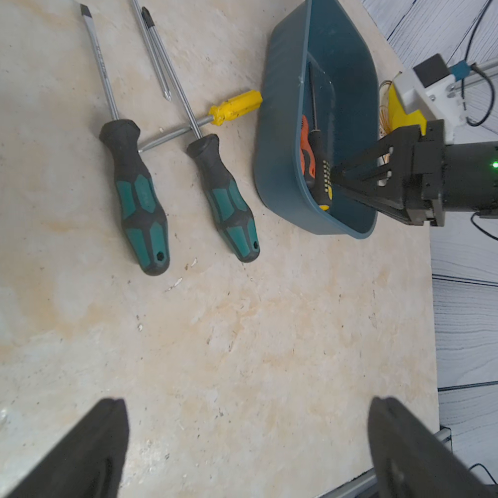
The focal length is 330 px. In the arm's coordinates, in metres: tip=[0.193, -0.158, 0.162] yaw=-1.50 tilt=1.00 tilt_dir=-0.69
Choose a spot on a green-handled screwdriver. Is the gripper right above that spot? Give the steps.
Green-handled screwdriver: pixel (140, 211)
Spot straight below the gripper: (51, 344)
Error right in the picture: about 0.039 m
Error up in the picture: about 0.076 m
Picture right, in the arm's axes = (cos(yaw), sin(yaw)) = (cos(-1.50), sin(-1.50)) = (0.071, -0.997)
Picture up, in the arm's axes = (-sin(yaw), cos(yaw)) = (0.997, 0.071)
Move = error right * picture right + error up * picture up = 0.039 * (0.071, -0.997) + 0.076 * (0.997, 0.071) = (0.079, -0.033) m
Goal = tip + move = (0.193, -0.158) + (0.079, -0.033) = (0.272, -0.191) m
Length of the move = sqrt(0.079^2 + (-0.033)^2) = 0.086 m
Lined up (within 0.02 m)? 0.086 >= 0.02, so no
